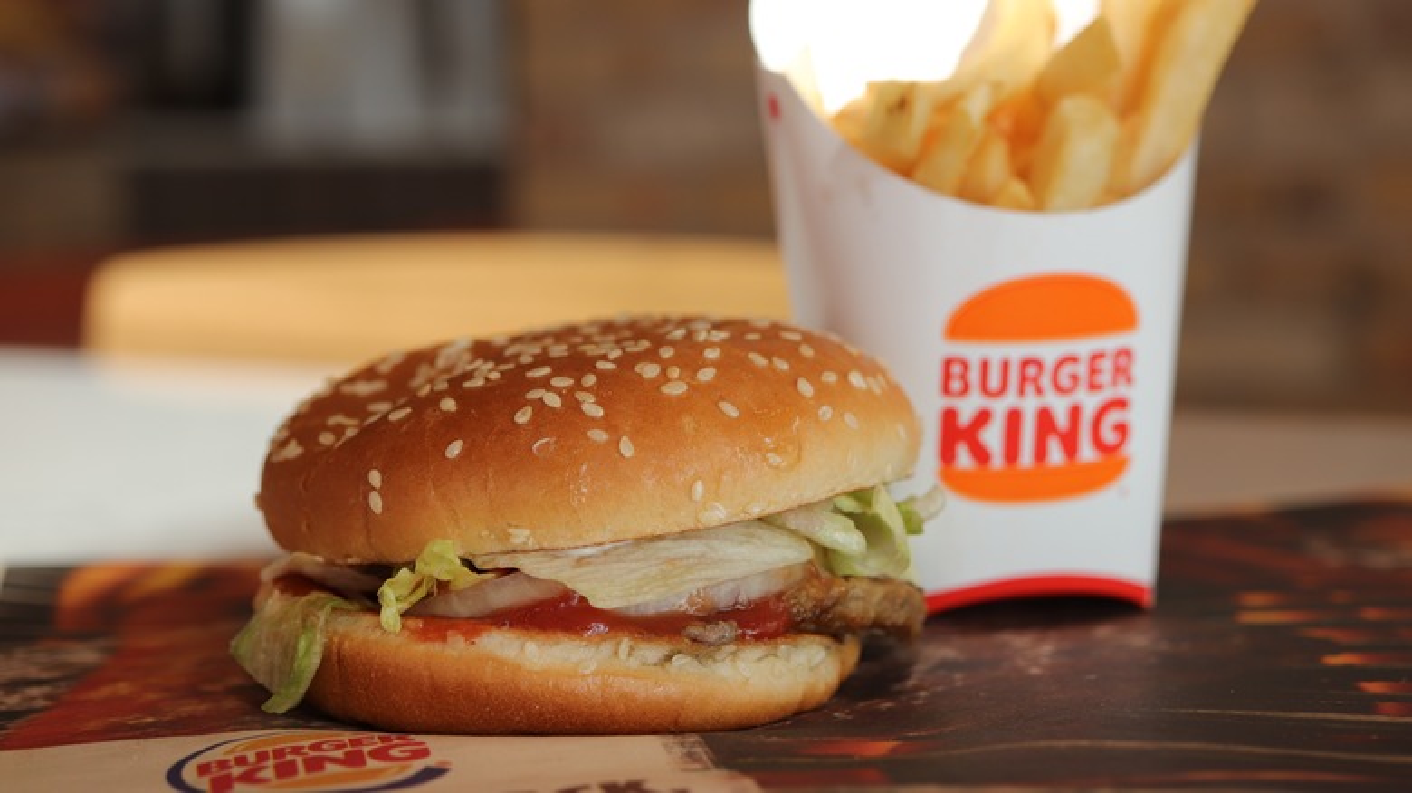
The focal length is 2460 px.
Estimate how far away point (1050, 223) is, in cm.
43.6
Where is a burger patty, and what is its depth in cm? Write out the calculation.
Location: (837, 611)
Edge pixels: (683, 630), (925, 601)
Apparent size = √((925 − 683)² + (630 − 601)²) = 244 px
Real size ≈ 4.0 cm
Depth = focal length × real size ÷ apparent size = 2460 × 4.0 ÷ 244 = 40.3 cm
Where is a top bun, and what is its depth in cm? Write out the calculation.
Location: (580, 437)
Edge pixels: (265, 475), (906, 399)
Apparent size = √((906 − 265)² + (475 − 399)²) = 645 px
Real size ≈ 10.1 cm
Depth = focal length × real size ÷ apparent size = 2460 × 10.1 ÷ 645 = 38.5 cm
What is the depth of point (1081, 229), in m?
0.439
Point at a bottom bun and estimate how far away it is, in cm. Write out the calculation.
Location: (567, 681)
Edge pixels: (317, 676), (839, 681)
Apparent size = √((839 − 317)² + (681 − 676)²) = 522 px
Real size ≈ 8.0 cm
Depth = focal length × real size ÷ apparent size = 2460 × 8.0 ÷ 522 = 37.7 cm
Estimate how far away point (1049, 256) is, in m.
0.438
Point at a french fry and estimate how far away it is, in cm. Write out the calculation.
Location: (1074, 154)
Edge pixels: (1056, 210), (1094, 96)
Apparent size = √((1094 − 1056)² + (210 − 96)²) = 120 px
Real size ≈ 2.1 cm
Depth = focal length × real size ÷ apparent size = 2460 × 2.1 ÷ 120 = 43.0 cm
